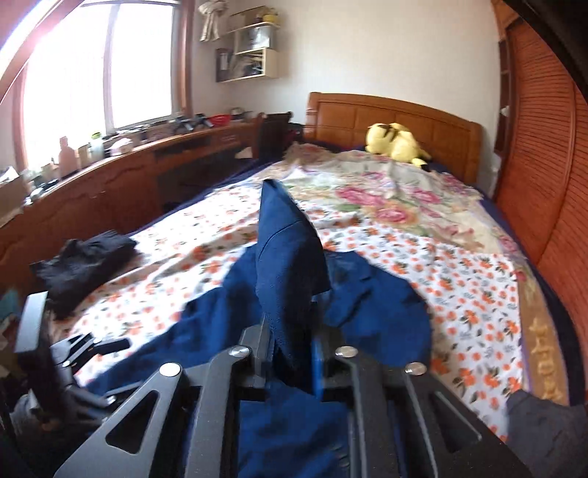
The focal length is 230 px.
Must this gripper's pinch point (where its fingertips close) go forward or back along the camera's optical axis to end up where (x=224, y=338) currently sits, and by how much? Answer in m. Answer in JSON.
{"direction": "forward", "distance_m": 0.234}

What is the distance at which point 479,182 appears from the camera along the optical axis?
1.319m

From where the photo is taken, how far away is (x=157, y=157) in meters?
1.063

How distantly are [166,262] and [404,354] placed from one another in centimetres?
58.4

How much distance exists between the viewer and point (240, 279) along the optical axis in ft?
1.555

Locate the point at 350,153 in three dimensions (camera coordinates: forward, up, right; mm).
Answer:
(1408, 670, 382)

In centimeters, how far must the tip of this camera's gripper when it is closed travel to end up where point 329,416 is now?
24.0

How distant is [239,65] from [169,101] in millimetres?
709

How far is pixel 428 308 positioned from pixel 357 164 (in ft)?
3.666

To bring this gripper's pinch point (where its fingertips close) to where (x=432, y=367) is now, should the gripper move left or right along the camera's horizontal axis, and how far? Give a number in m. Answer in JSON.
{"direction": "right", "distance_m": 0.255}

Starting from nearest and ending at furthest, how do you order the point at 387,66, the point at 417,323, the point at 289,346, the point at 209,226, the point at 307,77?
the point at 289,346, the point at 417,323, the point at 209,226, the point at 387,66, the point at 307,77

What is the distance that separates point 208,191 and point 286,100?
4.512 ft

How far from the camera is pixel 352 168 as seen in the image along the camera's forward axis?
1.283 m

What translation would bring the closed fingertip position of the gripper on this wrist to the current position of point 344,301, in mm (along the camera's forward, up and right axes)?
(327, -65, 102)

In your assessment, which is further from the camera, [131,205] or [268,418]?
[131,205]

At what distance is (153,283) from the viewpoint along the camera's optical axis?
47.7 centimetres

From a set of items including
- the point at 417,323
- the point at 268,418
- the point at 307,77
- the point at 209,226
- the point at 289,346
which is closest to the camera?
the point at 289,346

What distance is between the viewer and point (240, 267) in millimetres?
509

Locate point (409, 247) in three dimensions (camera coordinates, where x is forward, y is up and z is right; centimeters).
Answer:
(63.5, 1.5, 35.3)

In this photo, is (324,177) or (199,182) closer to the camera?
(324,177)

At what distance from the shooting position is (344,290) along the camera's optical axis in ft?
1.574

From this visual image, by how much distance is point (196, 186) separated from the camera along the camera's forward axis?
1.407 m

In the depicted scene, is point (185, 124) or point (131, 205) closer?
point (131, 205)

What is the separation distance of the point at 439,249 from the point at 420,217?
23.6 cm

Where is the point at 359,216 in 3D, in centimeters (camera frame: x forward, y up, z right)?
(77.4, 12.8, 23.1)

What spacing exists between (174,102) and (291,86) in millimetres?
1027

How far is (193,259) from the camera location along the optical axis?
55.2 centimetres
